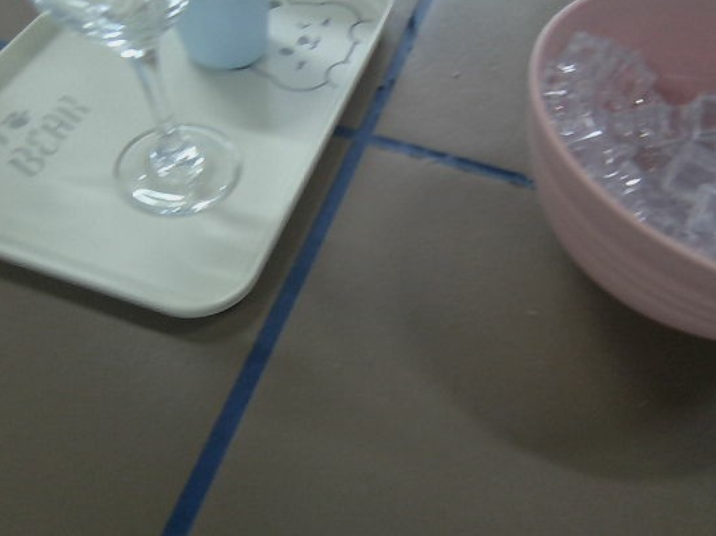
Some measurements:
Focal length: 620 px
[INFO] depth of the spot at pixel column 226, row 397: 11.2in.
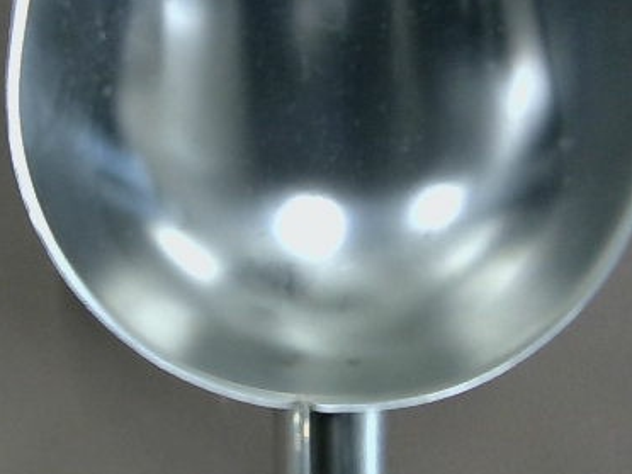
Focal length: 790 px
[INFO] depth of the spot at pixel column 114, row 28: 5.4in.
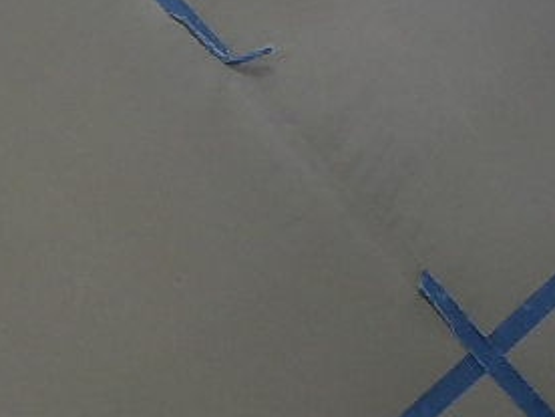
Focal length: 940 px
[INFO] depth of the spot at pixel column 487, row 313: 15.7in.
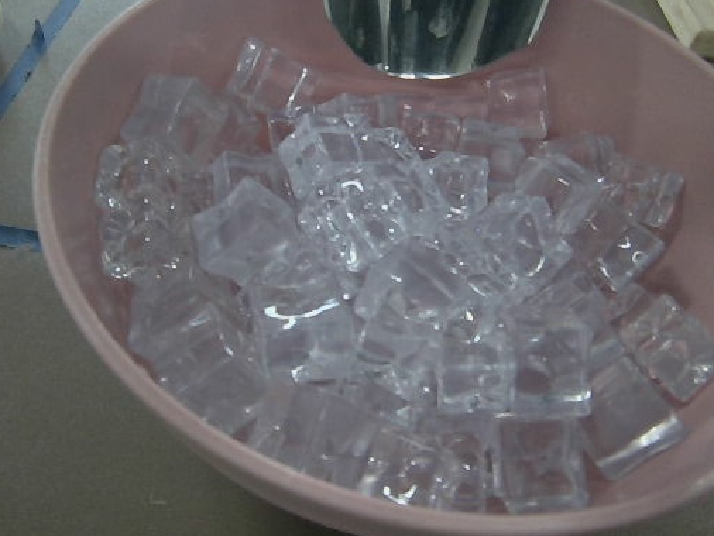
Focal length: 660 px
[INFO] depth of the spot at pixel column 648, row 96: 8.7in.
